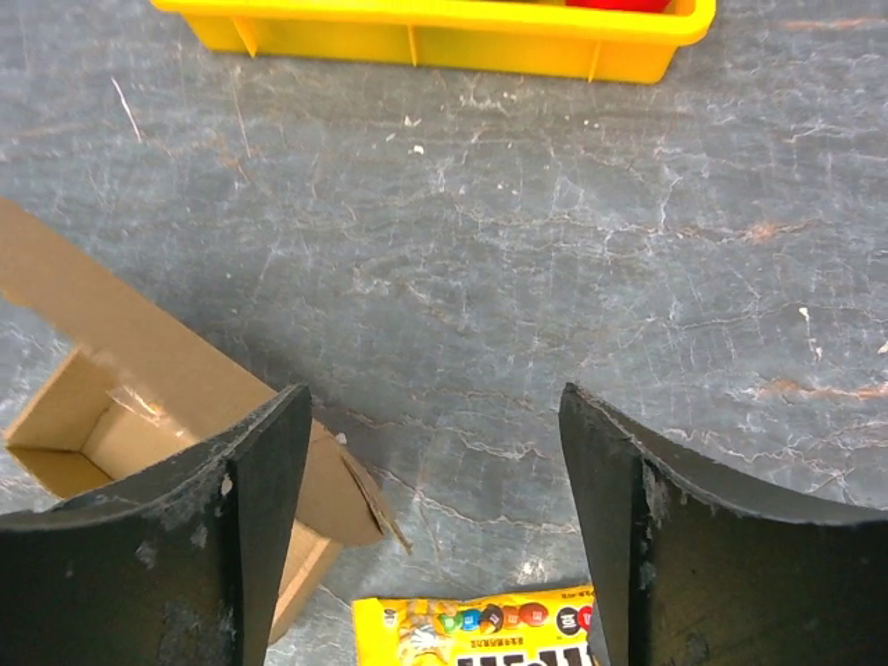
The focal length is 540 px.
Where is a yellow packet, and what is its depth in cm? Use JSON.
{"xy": [522, 627], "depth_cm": 26.6}
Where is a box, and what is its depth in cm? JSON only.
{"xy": [525, 38], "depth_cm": 35.1}
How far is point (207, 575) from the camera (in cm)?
8.5
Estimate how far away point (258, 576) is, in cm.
10.8
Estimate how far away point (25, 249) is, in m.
0.198
